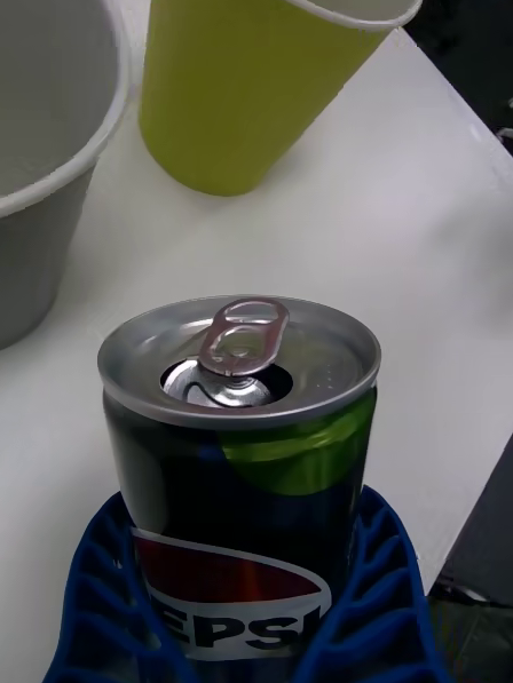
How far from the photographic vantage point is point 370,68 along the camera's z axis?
26.83 inches

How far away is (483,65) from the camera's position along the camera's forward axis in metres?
2.57

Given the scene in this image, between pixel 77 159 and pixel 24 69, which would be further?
pixel 24 69

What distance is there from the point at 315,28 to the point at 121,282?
0.828 ft

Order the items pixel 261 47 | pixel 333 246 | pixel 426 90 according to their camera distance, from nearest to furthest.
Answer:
pixel 261 47
pixel 333 246
pixel 426 90

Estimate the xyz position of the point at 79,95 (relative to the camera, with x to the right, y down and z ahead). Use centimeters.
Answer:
(-10.3, -14.4, 25.9)

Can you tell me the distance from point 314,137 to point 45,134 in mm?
364

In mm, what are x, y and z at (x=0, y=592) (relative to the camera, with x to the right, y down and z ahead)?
(-176, 173, 304)

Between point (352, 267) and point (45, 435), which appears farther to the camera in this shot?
point (352, 267)

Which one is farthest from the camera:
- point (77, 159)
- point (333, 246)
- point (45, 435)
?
point (333, 246)

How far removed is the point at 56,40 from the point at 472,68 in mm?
2944

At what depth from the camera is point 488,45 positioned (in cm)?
266.4

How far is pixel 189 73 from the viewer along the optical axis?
35.7 centimetres

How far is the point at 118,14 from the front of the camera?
8.51 inches

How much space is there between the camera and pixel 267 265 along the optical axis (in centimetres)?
48.5

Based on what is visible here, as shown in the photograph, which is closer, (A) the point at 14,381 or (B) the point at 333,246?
(A) the point at 14,381

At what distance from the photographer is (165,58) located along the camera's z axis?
0.37m

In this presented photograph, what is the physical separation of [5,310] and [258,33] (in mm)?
250

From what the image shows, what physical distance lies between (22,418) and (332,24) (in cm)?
35.5

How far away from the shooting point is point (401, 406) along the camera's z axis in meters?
0.50

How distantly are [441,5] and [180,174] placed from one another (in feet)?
9.85

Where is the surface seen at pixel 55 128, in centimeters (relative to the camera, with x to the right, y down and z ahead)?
(-13.8, -14.6, 30.4)

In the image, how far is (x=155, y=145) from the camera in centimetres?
45.4
